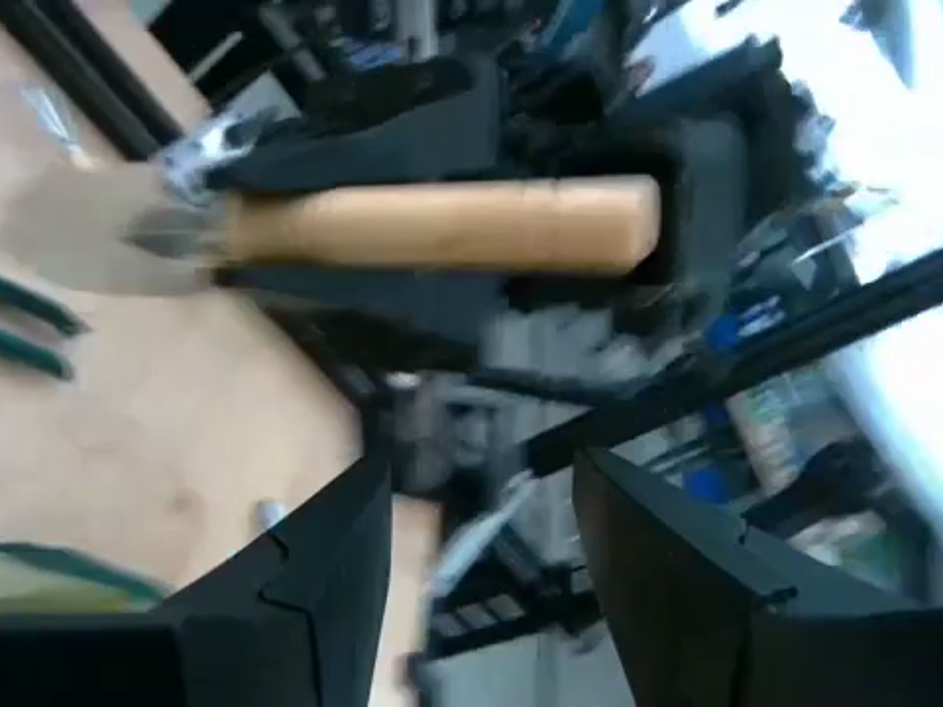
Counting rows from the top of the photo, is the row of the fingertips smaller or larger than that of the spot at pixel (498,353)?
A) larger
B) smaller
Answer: A
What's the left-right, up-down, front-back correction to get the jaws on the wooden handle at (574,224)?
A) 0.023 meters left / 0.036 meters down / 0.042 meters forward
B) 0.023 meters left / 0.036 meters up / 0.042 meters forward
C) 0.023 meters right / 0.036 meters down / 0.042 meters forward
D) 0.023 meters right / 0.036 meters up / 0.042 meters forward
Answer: D
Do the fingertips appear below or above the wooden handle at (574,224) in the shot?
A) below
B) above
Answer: A
